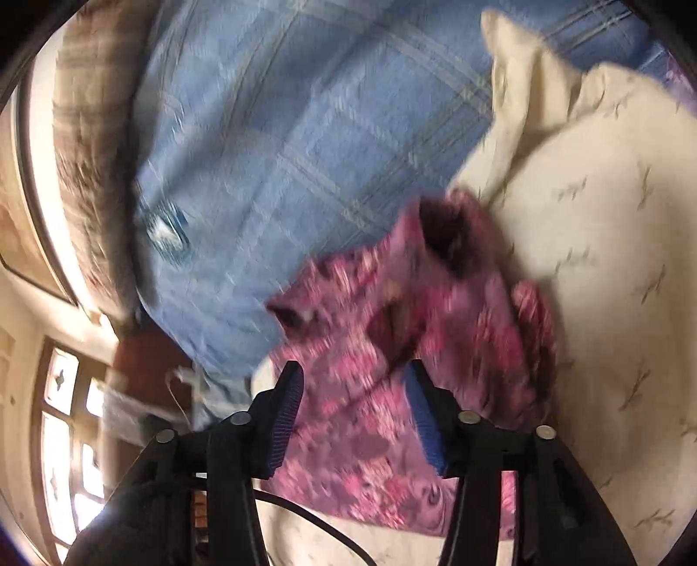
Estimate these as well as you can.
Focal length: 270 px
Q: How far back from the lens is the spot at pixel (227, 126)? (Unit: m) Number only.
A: 0.265
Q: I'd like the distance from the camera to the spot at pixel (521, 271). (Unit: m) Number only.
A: 0.158
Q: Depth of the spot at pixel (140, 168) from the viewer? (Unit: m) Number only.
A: 0.316
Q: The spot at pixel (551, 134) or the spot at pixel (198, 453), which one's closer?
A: spot at pixel (198, 453)
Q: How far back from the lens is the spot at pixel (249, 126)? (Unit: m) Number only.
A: 0.264
